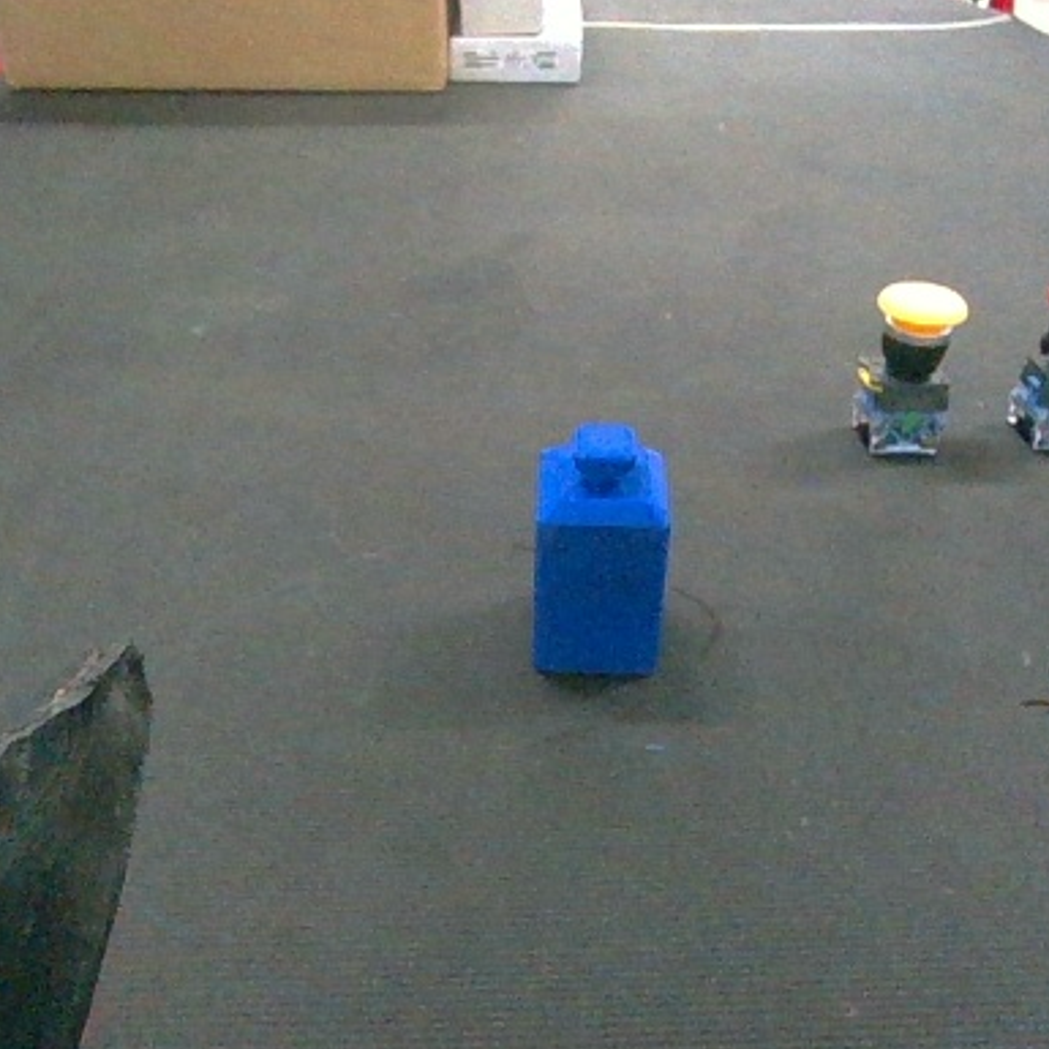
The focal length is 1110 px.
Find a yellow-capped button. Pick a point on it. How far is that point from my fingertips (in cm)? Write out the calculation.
Where the fingertips would meet: pixel (591, 684), depth ≈ 10.0 cm
Yellow-capped button: pixel (916, 309), depth ≈ 49.9 cm
Forward = object depth − fingertip depth = 49.9 − 10.0 = 39.9 cm
Right of the fingertips ≈ 18.2 cm
Down from the fingertips ≈ -8.0 cm
Total distance = √(forward² + right² + down²) = √(39.9² + 18.2² + (-8.0)²) = 44.6 cm
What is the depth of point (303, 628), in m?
0.435
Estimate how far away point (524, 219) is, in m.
0.822
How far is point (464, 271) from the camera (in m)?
0.738
